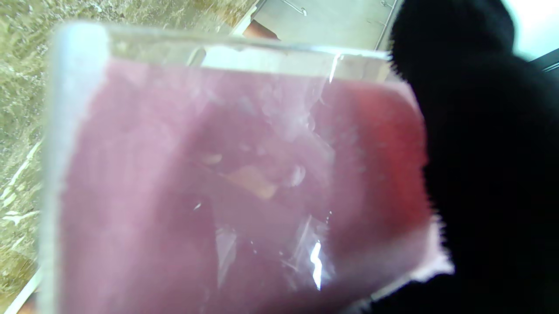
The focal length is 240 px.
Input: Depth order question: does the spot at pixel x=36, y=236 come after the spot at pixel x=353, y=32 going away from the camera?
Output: no
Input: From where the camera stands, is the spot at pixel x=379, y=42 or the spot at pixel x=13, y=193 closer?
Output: the spot at pixel x=13, y=193
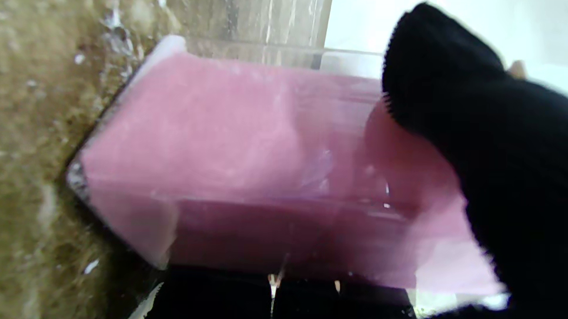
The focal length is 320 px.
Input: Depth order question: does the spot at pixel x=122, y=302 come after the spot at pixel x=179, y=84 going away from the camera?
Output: yes
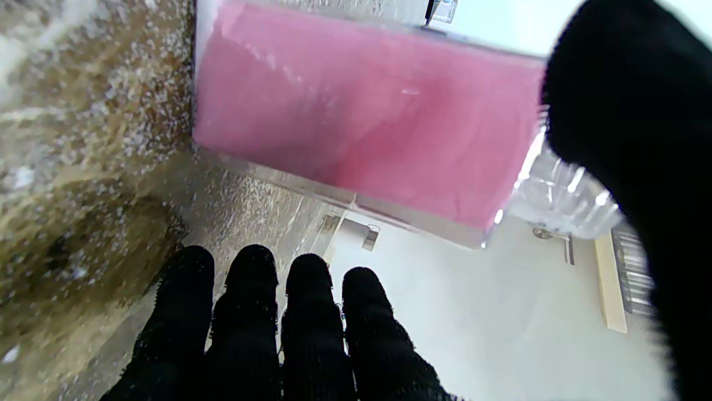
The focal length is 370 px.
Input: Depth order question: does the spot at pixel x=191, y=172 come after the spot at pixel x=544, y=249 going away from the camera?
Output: no
